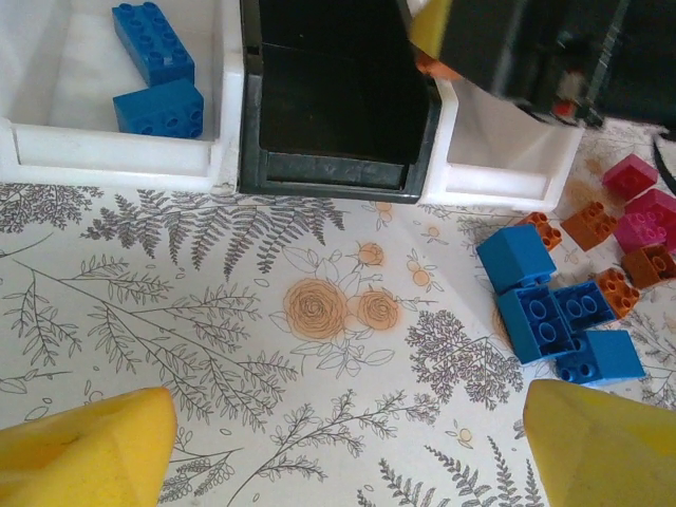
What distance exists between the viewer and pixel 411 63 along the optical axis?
27.3 cm

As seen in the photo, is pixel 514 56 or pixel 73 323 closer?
pixel 514 56

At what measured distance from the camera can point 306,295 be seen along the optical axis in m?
0.25

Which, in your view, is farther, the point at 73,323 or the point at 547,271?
the point at 547,271

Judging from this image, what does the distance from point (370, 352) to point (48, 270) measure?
0.18 m

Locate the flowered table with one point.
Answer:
(264, 349)

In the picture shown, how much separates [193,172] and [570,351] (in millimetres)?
259

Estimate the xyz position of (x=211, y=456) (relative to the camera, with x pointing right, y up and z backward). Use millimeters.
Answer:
(-63, -98, -198)

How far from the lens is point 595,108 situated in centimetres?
18.0

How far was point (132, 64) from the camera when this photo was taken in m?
0.29

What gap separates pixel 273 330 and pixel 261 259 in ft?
0.15

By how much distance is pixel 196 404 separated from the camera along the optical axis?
0.21 metres

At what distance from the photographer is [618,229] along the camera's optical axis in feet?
1.22

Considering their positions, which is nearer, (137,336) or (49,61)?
(137,336)

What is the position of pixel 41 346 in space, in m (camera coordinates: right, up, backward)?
(-0.145, -0.045, -0.197)

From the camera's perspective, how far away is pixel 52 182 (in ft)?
0.69

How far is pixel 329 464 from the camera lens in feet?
0.70

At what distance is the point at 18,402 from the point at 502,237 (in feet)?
0.95
